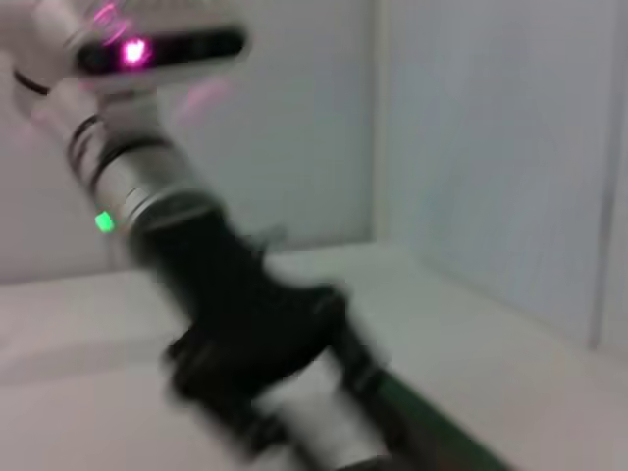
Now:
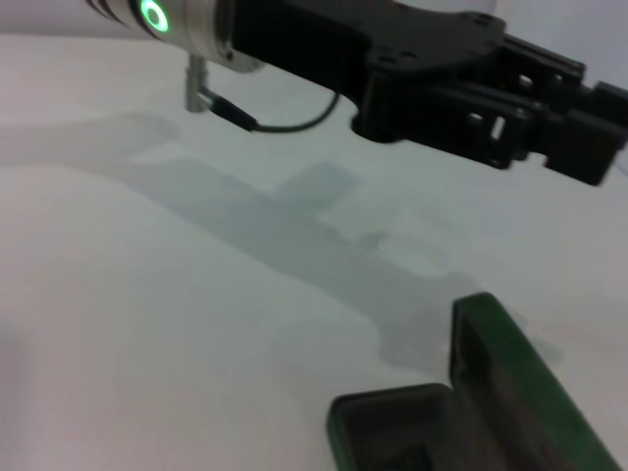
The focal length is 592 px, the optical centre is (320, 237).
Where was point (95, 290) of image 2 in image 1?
[77, 456]
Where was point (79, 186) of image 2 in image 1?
[54, 388]
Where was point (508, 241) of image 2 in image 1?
[404, 368]
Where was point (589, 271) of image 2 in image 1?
[469, 377]
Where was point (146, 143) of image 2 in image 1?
[105, 350]
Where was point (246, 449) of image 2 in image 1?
out of view
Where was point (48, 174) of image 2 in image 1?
[27, 384]
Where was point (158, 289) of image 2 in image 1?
[128, 447]
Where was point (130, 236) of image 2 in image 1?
[100, 415]
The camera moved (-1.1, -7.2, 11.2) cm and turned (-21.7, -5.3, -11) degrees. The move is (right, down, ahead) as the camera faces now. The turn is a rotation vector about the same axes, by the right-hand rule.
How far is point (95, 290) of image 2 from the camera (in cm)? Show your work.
Match in image 1: (77, 456)
Lens distortion: small
With the camera's turn undone = (77, 456) rotated by (21.7, 5.3, 11) degrees = (136, 180)
Disparity in y = 180 − 290 = -110 px
Pixels from centre = 180 − 237 = -57 px
Depth = (focal length × move down − pixels from centre × move ahead) / disparity = (592 × (-7.2) − (-57) × 11.2) / (-110) = (-4262.4 − (-638.4)) / (-110) = -3624 / (-110) = 32.9 cm
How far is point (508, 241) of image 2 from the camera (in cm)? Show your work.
Match in image 1: (404, 368)
Lens distortion: small
With the camera's turn undone = (404, 368) rotated by (21.7, 5.3, 11) degrees = (454, 161)
Disparity in y = 161 − 241 = -80 px
Pixels from centre = 161 − 237 = -76 px
Depth = (focal length × move down − pixels from centre × move ahead) / disparity = (592 × (-7.2) − (-76) × 11.2) / (-80) = (-4262.4 − (-851.2)) / (-80) = -3411.2 / (-80) = 42.6 cm
